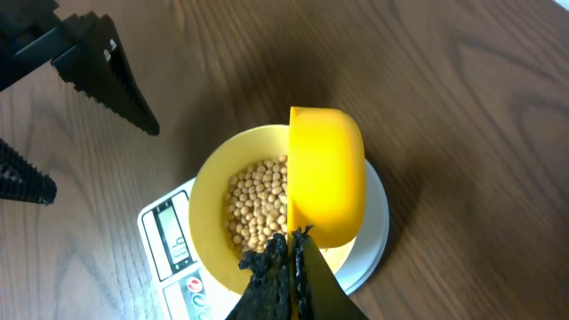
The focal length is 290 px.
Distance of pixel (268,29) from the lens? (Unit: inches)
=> I'd estimate 13.7 inches.
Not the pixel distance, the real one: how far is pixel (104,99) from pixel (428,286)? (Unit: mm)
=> Close to 271 millimetres.
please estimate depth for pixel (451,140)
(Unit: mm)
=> Pixel (451,140) sits about 269 millimetres away.
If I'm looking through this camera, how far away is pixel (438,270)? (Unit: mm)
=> The depth is 237 millimetres.
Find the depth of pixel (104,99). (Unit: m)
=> It's 0.163 metres away.
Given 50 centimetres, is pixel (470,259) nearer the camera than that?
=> yes
